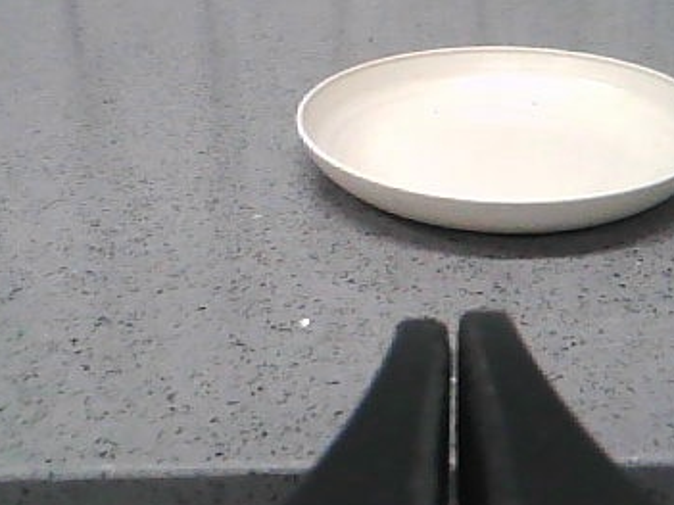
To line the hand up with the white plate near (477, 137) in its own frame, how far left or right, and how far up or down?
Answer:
Right: 0.9in; down: 3.9in.
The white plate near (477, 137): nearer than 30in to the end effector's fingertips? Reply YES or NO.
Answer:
YES.
